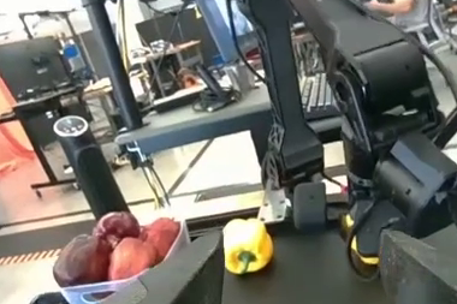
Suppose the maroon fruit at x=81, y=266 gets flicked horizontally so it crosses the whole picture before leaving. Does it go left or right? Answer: right
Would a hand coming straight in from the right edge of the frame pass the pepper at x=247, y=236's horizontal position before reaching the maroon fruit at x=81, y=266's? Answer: yes
